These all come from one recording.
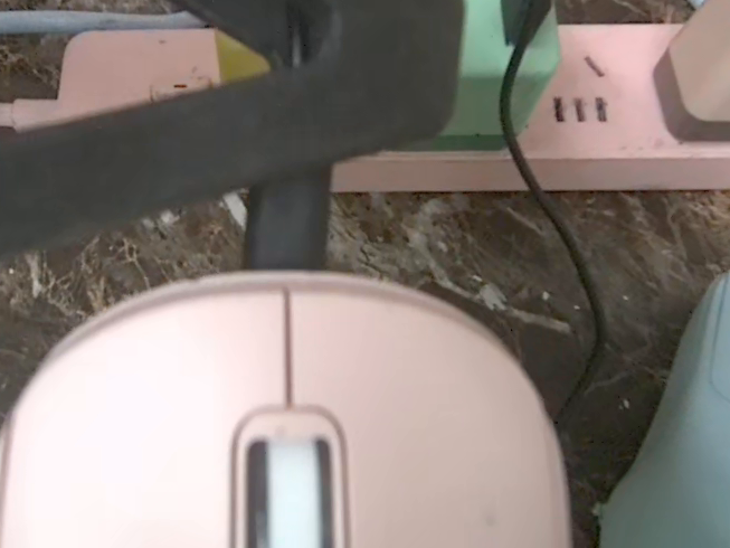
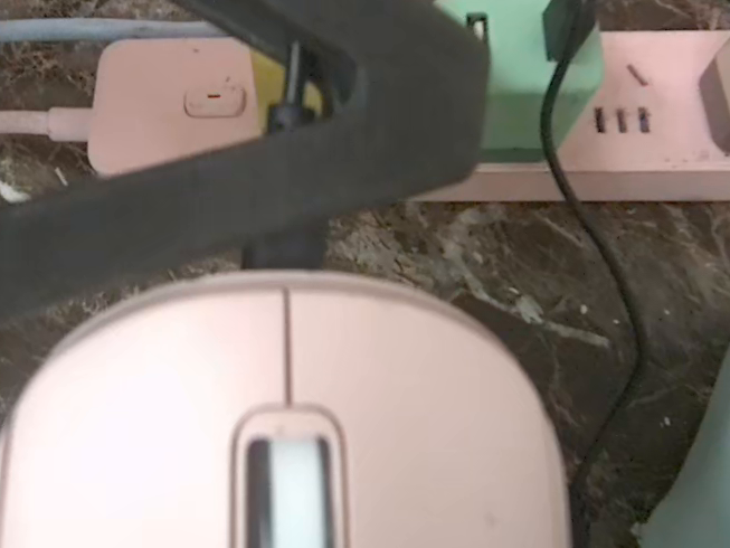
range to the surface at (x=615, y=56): 23.3 centimetres
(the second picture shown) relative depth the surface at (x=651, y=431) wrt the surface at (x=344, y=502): 16.0 centimetres
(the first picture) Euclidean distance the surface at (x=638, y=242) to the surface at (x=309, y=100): 19.8 centimetres
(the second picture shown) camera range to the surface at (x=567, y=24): 16.8 centimetres
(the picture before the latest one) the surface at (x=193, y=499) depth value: 6.9 centimetres
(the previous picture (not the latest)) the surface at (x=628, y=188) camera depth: 24.7 centimetres
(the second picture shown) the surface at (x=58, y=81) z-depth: 25.0 centimetres
